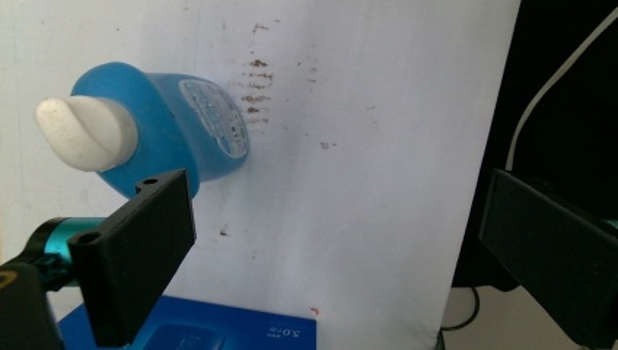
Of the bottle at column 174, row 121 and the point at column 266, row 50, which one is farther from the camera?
the point at column 266, row 50
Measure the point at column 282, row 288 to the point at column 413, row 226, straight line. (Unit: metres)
0.159 metres
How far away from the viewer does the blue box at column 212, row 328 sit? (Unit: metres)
0.321 metres
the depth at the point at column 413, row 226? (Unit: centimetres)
33.9 centimetres
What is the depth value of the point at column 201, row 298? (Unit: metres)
0.356 metres
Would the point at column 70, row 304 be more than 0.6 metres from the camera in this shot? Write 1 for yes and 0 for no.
0
